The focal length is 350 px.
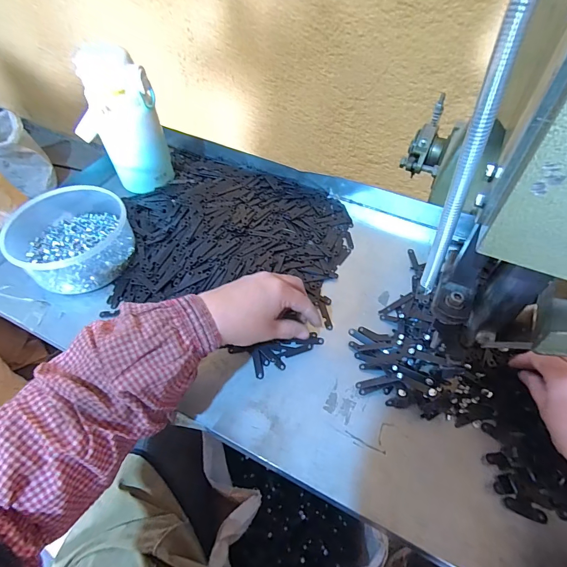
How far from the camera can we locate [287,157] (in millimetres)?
1480

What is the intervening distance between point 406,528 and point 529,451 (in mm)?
141

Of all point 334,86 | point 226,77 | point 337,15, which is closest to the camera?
point 337,15

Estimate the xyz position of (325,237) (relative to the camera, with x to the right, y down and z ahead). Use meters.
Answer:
(0.063, -0.068, 0.517)

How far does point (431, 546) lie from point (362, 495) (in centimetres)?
6.6

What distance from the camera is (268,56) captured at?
1226 mm

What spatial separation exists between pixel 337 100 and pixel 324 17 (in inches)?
9.16

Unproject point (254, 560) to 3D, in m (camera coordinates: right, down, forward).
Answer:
(-0.046, 0.450, 0.560)

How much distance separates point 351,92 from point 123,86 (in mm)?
900

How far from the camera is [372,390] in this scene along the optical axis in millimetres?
377

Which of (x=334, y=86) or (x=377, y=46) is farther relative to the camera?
(x=334, y=86)

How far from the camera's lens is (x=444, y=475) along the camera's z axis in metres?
0.33

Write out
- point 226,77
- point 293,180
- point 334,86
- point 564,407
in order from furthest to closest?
point 226,77 > point 334,86 > point 293,180 > point 564,407

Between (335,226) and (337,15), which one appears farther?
(337,15)

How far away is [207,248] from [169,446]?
298mm

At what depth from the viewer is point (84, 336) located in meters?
0.31

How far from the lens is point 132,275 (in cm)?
47.8

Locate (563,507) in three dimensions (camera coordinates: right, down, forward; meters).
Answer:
(0.252, 0.201, 0.306)

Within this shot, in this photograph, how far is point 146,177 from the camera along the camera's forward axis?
1.883ft

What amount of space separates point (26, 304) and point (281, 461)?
385 mm

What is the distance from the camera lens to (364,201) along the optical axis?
563mm

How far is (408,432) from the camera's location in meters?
0.35

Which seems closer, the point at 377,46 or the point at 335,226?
the point at 335,226
